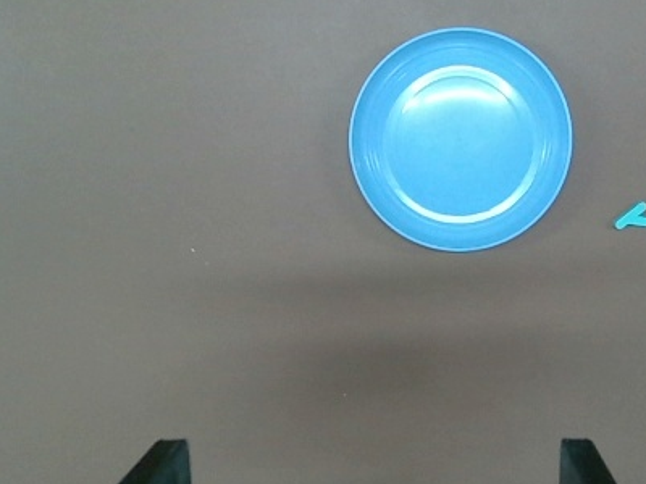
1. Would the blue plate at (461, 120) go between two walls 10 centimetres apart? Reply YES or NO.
NO.
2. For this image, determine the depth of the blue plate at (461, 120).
57.1 centimetres.
